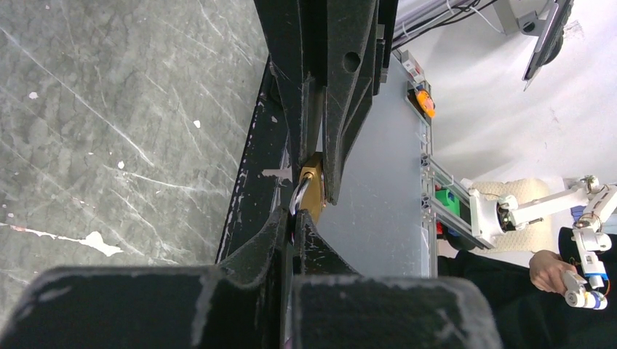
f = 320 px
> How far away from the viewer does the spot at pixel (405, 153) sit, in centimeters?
78.2 cm
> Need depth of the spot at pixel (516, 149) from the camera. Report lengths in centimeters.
163.4 cm
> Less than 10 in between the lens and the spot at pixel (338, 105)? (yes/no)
Yes
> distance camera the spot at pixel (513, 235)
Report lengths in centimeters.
127.9 cm
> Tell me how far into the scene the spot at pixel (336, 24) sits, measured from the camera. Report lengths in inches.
5.5 in
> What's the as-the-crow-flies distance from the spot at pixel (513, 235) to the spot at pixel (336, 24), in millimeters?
1445 mm
